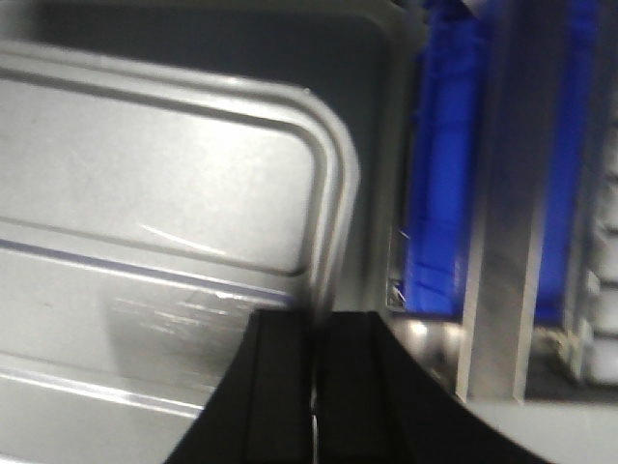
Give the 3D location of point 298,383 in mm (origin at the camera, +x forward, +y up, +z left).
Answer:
(84, -29, 2)

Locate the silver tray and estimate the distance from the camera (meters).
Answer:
[145, 175], 0.124 meters

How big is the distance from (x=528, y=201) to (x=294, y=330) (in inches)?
8.22

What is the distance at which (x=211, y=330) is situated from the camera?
131 millimetres

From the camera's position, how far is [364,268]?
1.019 ft

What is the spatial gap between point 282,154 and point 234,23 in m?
0.234

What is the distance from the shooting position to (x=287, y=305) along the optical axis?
0.402 ft

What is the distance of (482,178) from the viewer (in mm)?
277

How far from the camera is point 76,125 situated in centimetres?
12.4

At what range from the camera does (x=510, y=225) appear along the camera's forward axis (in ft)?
0.890

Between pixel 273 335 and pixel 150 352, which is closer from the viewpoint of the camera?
pixel 273 335

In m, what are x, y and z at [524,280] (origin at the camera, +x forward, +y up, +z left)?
(0.268, -0.036, -0.121)

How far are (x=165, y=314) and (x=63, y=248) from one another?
0.107 ft

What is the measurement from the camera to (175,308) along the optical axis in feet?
0.424

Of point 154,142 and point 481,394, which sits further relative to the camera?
point 481,394

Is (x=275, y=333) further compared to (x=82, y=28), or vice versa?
(x=82, y=28)

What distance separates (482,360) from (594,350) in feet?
0.267

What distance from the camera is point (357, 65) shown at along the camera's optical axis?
1.026 ft
